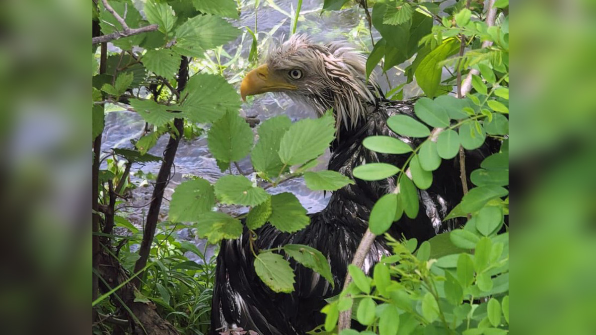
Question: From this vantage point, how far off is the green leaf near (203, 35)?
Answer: Approximately 91.5 cm

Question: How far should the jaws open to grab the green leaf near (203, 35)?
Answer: Approximately 7.0 cm

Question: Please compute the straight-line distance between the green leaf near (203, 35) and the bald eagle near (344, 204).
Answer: Approximately 51.0 cm

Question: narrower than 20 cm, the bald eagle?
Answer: No

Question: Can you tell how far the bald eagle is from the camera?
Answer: Approximately 135.4 cm

